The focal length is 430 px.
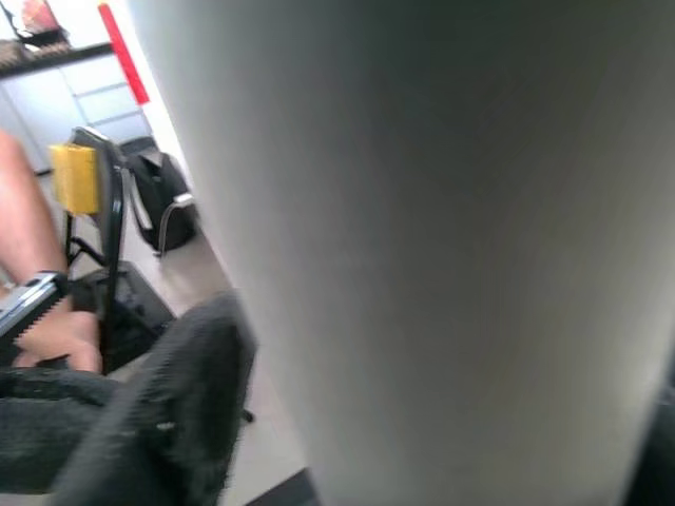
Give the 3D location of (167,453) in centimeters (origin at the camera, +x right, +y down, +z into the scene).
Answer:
(-2.4, 3.0, 6.1)

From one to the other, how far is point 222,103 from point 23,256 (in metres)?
0.877

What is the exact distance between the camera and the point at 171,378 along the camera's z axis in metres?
0.064

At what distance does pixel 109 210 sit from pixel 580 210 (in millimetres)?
784

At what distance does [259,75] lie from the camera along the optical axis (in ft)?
0.161

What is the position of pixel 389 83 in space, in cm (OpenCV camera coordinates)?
(0.6, -1.7, 4.5)

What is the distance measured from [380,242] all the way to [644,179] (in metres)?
0.032

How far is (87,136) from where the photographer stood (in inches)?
29.48

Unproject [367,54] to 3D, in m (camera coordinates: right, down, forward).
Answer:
(0.003, -0.020, 0.044)

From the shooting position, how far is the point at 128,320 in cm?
80.2

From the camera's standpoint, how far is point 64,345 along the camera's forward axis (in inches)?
26.31

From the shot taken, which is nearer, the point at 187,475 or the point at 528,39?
the point at 528,39

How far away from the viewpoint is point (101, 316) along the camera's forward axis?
771 millimetres

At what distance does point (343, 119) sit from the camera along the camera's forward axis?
0.048 meters

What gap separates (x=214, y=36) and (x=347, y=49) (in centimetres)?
1.7

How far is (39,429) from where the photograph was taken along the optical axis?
134 mm

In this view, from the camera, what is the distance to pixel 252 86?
5.0 centimetres

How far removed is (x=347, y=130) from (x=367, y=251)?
0.049 ft
